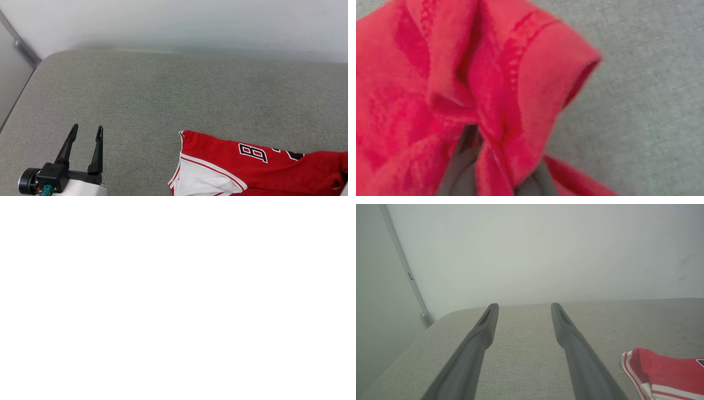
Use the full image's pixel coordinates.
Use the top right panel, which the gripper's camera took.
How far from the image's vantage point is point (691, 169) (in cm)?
13.1

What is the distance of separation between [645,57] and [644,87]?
0.047 ft

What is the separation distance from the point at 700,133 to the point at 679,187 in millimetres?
26

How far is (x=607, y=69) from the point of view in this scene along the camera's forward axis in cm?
13.5

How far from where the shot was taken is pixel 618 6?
0.140m

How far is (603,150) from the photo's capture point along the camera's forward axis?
130 millimetres

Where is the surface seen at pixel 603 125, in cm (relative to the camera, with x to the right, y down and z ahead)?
(3.3, 1.3, 13.1)

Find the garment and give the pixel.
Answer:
(359,121)

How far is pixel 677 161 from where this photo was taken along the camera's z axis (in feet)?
0.430

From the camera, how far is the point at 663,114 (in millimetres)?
133

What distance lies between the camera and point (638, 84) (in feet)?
0.441

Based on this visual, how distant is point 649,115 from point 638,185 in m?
0.032

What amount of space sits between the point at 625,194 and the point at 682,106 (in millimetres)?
48

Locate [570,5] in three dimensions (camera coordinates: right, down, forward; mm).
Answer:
(20, -46, 139)

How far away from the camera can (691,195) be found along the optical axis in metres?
0.130
